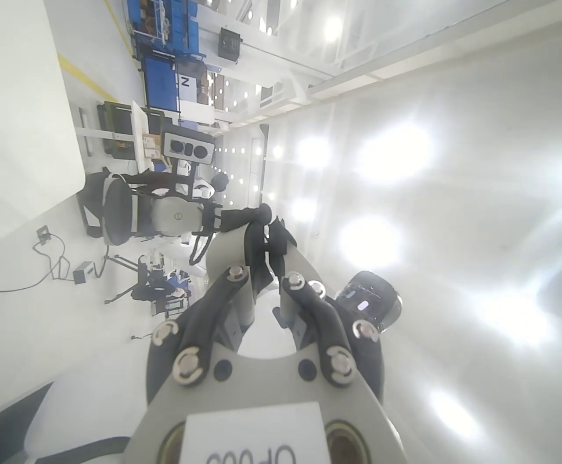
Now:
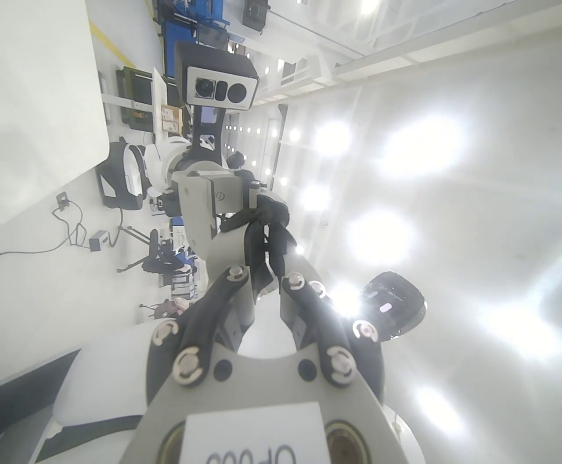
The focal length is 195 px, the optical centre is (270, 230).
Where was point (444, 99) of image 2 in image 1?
[409, 109]
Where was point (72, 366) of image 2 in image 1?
[47, 396]
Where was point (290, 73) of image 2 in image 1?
[268, 95]
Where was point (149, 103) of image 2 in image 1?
[130, 133]
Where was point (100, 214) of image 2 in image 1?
[84, 245]
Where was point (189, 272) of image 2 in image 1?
[183, 297]
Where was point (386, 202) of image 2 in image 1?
[370, 207]
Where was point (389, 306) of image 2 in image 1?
[366, 303]
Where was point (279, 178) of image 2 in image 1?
[267, 193]
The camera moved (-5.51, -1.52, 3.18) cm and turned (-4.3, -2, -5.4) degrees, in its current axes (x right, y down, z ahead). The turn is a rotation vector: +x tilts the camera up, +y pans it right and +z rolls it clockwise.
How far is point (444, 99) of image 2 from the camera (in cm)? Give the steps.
Match in image 1: (409, 109)
Lens distortion: small
Corrected for the turn = (409, 109) rotated by (4.3, 2, 5.4) degrees = (439, 99)
Shift in x = 439 − 444 = -5 px, too small to triangulate
Estimated depth ≈ 379.2 cm
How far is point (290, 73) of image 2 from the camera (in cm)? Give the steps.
Match in image 1: (268, 95)
Lens distortion: small
Corrected for the turn = (268, 95) rotated by (4.3, 2, 5.4) degrees = (289, 73)
Shift in x = 289 − 290 = -1 px, too small to triangulate
Estimated depth ≈ 638.1 cm
